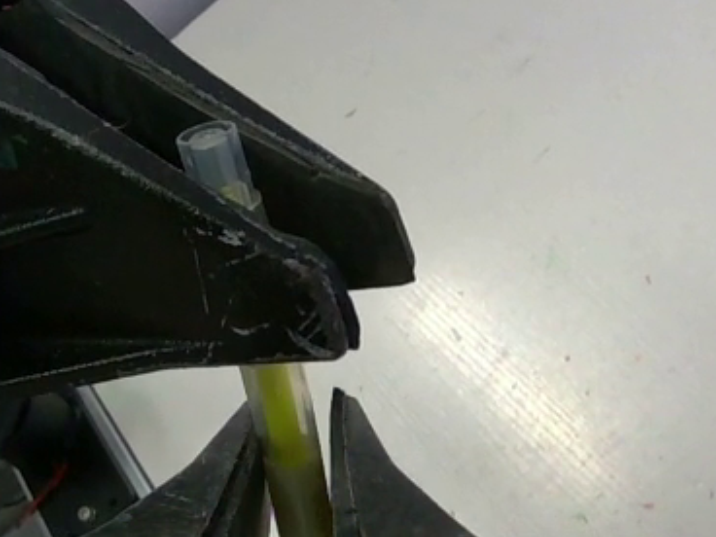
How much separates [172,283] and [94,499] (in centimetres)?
51.9

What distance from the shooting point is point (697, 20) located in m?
0.59

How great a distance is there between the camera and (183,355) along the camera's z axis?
104 millimetres

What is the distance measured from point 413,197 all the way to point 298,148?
0.50 metres

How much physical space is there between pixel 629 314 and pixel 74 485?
16.60 inches

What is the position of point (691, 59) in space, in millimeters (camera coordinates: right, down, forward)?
(244, -152, 576)

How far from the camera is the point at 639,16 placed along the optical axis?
0.61 meters

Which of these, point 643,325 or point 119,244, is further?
point 643,325

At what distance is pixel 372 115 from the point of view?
644 mm

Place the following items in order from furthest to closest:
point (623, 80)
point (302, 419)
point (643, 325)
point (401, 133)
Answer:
point (401, 133) > point (623, 80) > point (643, 325) > point (302, 419)

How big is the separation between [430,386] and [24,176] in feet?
1.46

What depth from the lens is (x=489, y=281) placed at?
1.797ft

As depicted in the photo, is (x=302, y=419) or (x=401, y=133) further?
(x=401, y=133)

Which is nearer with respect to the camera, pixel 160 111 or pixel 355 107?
pixel 160 111

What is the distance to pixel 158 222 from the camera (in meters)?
0.09

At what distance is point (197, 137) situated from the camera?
0.327ft

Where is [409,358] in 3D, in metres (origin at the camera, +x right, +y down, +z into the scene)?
(0.036, 0.064, 0.540)

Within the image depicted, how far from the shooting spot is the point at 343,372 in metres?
0.55

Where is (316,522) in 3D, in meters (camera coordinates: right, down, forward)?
(-0.007, 0.041, 0.122)

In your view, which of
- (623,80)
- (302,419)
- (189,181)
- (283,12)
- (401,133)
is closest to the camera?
(189,181)

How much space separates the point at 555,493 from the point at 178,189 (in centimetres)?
43.3

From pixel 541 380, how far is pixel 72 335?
42.7 centimetres

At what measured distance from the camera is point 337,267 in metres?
0.10
